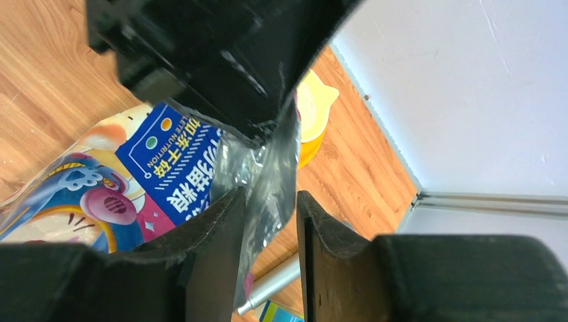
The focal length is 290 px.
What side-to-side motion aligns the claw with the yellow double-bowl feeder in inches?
Right 2.5 inches.

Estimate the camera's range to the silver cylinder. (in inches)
17.2 inches.

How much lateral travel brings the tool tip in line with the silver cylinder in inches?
Right 0.3 inches.

